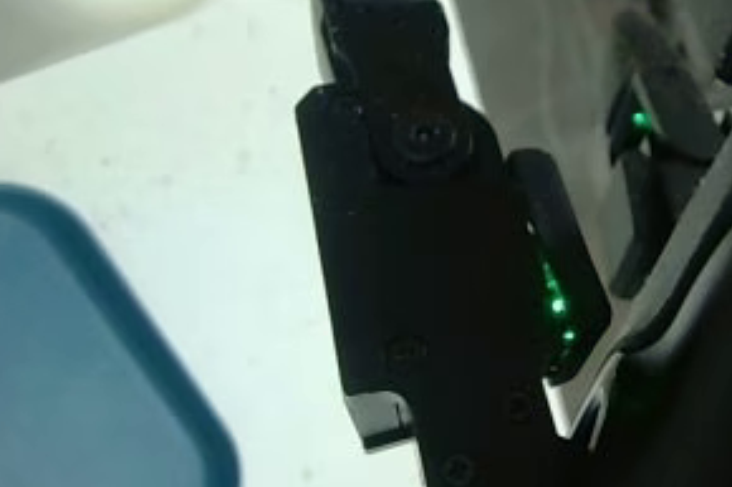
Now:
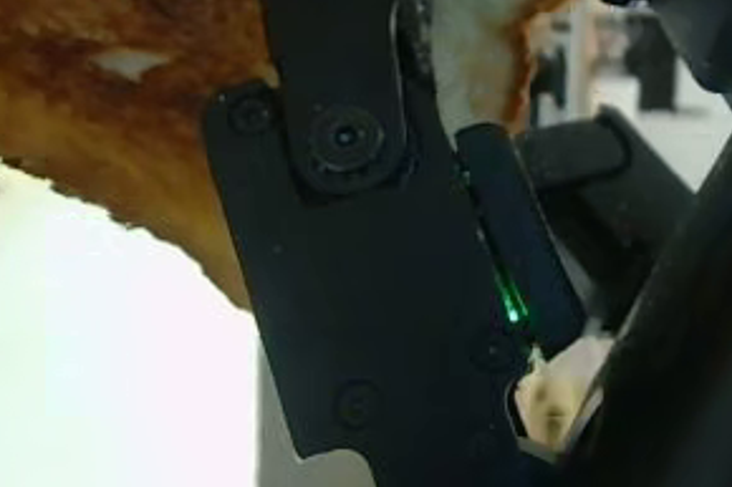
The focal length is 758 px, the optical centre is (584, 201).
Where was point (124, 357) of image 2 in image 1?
hidden
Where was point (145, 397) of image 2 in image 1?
hidden
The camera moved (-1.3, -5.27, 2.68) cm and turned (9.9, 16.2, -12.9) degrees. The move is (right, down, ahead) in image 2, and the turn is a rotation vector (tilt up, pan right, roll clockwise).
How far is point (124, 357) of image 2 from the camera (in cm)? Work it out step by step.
In image 1: hidden, so can't triangulate
Depth ≈ 37.6 cm
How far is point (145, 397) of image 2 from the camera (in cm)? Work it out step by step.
In image 1: hidden, so can't triangulate
Depth ≈ 39.4 cm
